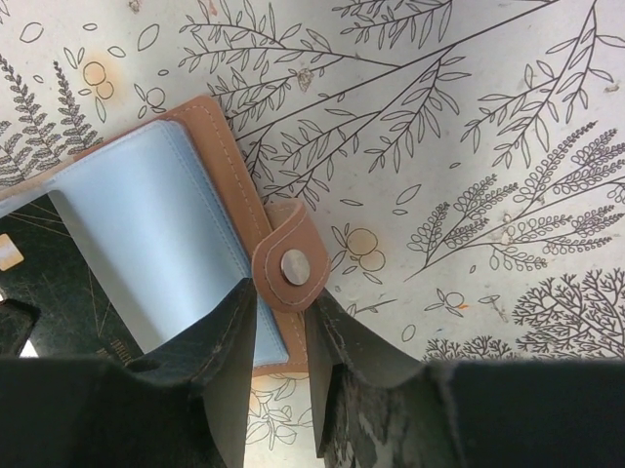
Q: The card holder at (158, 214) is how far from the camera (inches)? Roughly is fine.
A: 6in
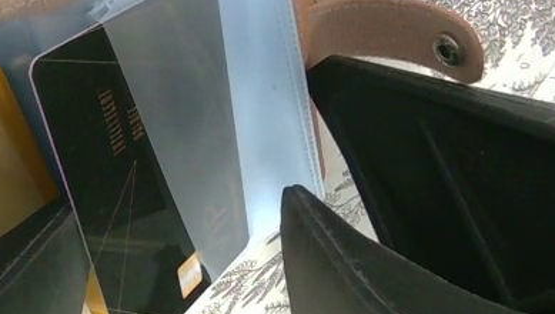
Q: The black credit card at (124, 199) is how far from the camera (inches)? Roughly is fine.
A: 5in
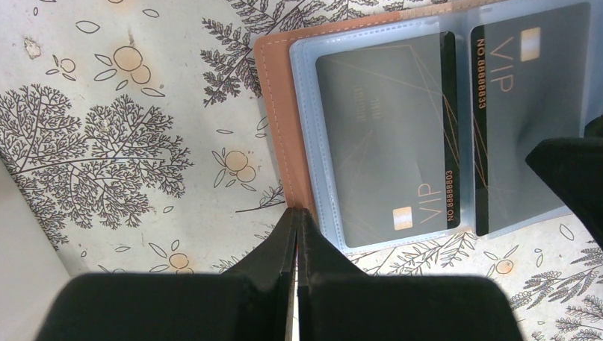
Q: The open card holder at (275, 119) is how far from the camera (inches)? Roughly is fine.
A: 5in
